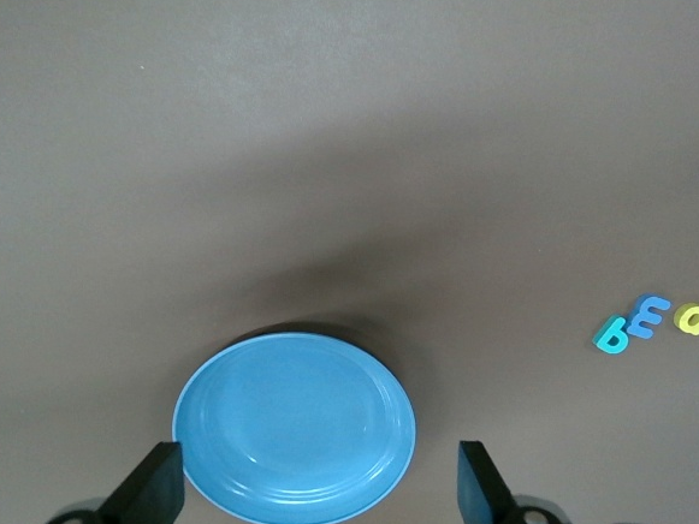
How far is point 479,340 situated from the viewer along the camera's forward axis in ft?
1.254

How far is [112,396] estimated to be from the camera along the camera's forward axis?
15.03 inches

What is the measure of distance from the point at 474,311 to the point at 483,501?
0.266 m

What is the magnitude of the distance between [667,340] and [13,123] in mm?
526

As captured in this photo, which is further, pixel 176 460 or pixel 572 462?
pixel 572 462

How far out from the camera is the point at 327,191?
1.105 feet

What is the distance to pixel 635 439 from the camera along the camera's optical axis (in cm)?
42.5

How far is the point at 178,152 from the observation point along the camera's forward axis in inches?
12.72

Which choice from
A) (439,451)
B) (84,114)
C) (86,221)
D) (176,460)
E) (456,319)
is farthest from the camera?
(439,451)

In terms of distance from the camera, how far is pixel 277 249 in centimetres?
34.9

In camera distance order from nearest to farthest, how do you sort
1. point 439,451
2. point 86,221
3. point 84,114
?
1. point 84,114
2. point 86,221
3. point 439,451

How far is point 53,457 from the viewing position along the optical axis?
399 mm

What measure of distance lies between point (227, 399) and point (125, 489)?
0.901 feet

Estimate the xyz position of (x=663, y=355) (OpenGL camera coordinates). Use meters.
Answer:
(0.272, -0.081, -0.396)

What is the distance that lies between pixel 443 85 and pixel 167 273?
0.240m

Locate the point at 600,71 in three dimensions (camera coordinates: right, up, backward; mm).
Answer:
(172, 130, -319)

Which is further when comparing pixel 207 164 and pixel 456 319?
pixel 456 319

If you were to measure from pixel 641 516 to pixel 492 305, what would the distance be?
297 mm

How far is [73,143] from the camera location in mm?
318

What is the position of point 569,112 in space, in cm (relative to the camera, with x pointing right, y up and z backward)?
(15.4, 10.5, -32.7)

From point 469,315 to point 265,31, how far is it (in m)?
0.254

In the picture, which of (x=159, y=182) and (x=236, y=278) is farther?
(x=236, y=278)

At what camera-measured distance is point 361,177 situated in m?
0.335
